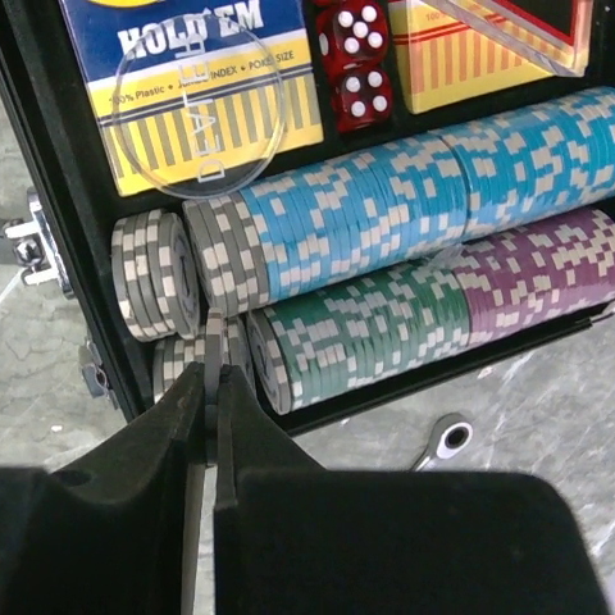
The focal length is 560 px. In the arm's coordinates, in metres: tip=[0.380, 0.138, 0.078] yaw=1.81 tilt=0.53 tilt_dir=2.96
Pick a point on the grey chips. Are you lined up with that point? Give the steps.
Grey chips: pixel (162, 276)
Going straight down, the gripper lands at: (195, 330)
Gap right in the image ≈ -0.010 m
Gap up in the image ≈ 0.020 m
Image right, in the arm's axes = (cos(yaw), sin(yaw)) = (cos(1.81), sin(1.81)) = (-0.237, 0.972)
Image up, in the arm's axes = (-sin(yaw), cos(yaw)) = (-0.972, -0.237)
Move = gap right × image right + gap up × image up = -0.010 × (-0.237, 0.972) + 0.020 × (-0.972, -0.237) = (-0.017, -0.014) m
Goal = tip + move = (0.380, 0.138) + (-0.017, -0.014) = (0.363, 0.124) m
Length of the move = √((-0.017)² + (-0.014)²) = 0.022 m
Lined up (within 0.02 m)? 0.022 ≥ 0.02, so no
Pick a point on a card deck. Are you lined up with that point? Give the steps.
Card deck: pixel (105, 62)
Going straight down, the gripper lands at: (195, 330)
Gap right in the image ≈ -0.021 m
Gap up in the image ≈ 0.077 m
Image right, in the arm's axes = (cos(yaw), sin(yaw)) = (cos(1.81), sin(1.81)) = (-0.237, 0.972)
Image up, in the arm's axes = (-sin(yaw), cos(yaw)) = (-0.972, -0.237)
Move = gap right × image right + gap up × image up = -0.021 × (-0.237, 0.972) + 0.077 × (-0.972, -0.237) = (-0.070, -0.039) m
Goal = tip + move = (0.380, 0.138) + (-0.070, -0.039) = (0.310, 0.099) m
Length of the move = √((-0.070)² + (-0.039)²) = 0.080 m
Lined up (within 0.02 m)? 0.080 ≥ 0.02, so no
